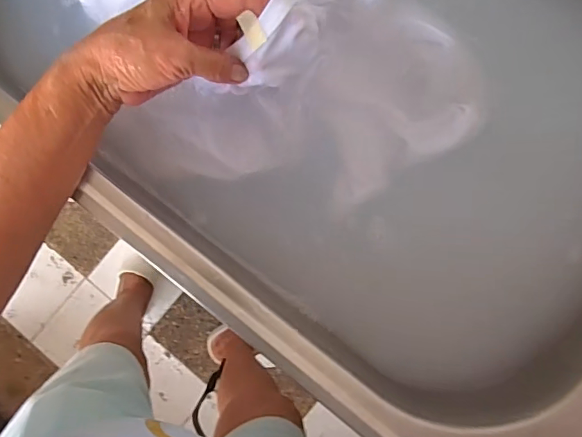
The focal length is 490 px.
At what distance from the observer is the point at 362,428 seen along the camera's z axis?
1.163 feet

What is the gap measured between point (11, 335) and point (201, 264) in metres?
1.038

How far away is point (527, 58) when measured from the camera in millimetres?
400

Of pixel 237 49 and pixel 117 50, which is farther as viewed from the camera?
pixel 237 49

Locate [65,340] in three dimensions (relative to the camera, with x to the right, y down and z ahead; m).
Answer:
(-0.549, 0.291, 1.169)

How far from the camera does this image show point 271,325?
0.349 metres

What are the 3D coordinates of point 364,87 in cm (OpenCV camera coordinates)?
(5.8, -10.7, 39.2)

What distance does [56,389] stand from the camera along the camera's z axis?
0.526 m

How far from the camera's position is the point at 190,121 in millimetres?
380

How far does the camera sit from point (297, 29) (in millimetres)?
320

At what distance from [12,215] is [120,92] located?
102mm

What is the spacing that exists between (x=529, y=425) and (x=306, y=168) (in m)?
0.234

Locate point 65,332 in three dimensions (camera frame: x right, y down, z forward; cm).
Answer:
(-54.5, 27.0, 116.3)

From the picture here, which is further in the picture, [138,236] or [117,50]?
[138,236]

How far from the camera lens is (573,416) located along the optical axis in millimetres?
361

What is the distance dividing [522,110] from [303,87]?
181 millimetres

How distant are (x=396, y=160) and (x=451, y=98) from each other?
67 millimetres

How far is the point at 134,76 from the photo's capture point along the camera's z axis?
291 mm

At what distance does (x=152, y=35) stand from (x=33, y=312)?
105.5 cm

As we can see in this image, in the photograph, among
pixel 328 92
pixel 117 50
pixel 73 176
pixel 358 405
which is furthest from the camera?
pixel 328 92

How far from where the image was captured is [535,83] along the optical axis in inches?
15.90

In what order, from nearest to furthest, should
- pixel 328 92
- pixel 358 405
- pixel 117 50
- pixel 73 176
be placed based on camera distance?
pixel 117 50 → pixel 73 176 → pixel 358 405 → pixel 328 92

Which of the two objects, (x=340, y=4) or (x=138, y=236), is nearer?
(x=138, y=236)
